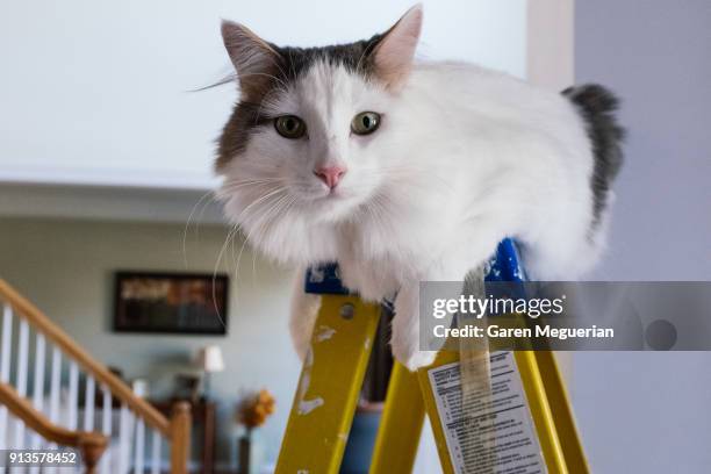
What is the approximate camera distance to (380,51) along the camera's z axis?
0.51 meters

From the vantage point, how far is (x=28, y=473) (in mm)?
3059

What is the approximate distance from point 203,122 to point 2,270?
3.14 metres

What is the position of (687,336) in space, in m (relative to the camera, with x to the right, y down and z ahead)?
(0.33, 0.10, 0.66)

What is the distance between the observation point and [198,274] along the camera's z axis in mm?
4965

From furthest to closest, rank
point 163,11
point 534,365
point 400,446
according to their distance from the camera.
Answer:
1. point 163,11
2. point 400,446
3. point 534,365

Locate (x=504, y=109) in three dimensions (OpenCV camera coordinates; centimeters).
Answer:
(13, -11, 56)

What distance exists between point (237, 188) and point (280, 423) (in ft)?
14.7

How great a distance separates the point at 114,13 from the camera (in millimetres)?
2471

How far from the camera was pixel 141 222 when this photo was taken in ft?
15.6

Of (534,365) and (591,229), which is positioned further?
(591,229)

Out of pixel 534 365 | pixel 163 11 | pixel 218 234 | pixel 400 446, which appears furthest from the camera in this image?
pixel 218 234

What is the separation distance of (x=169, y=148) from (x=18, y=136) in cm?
82

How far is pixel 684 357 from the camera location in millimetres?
679

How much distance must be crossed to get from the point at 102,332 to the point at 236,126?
4768 mm

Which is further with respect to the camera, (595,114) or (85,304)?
(85,304)

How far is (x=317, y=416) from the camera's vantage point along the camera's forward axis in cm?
51

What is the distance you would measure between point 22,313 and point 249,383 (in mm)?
2338

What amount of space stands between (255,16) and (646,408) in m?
1.28

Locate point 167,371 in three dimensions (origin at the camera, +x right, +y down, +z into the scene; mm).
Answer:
(-1390, 994, 4930)

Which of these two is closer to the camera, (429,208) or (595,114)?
(429,208)

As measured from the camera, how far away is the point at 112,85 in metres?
2.71

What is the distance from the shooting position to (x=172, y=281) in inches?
195
